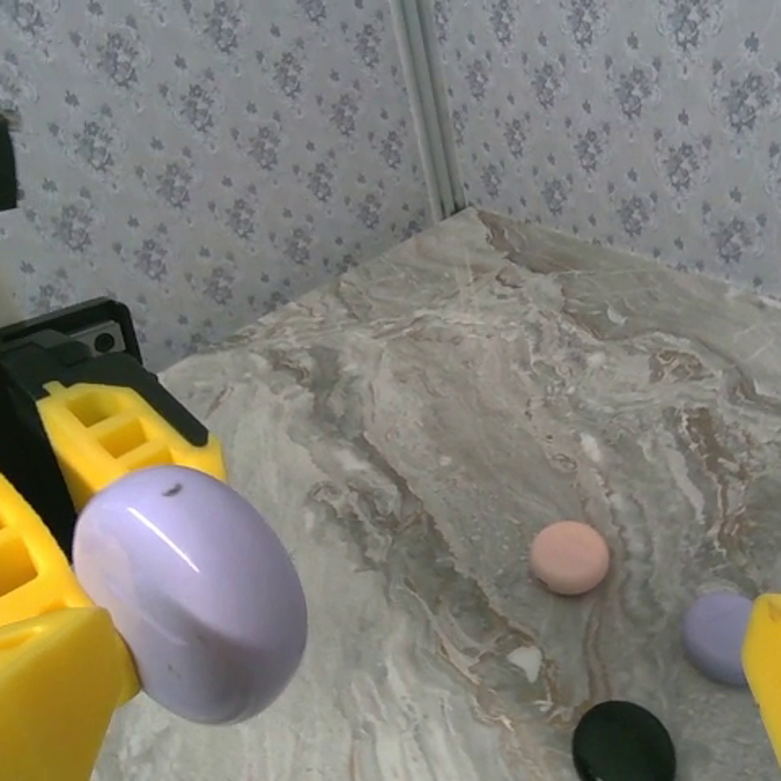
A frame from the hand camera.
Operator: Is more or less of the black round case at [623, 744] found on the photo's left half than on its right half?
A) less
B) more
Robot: A
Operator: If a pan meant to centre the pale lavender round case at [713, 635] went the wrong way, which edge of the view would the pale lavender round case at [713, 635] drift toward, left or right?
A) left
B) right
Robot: B
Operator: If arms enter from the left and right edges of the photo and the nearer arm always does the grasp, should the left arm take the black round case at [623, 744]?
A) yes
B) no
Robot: B
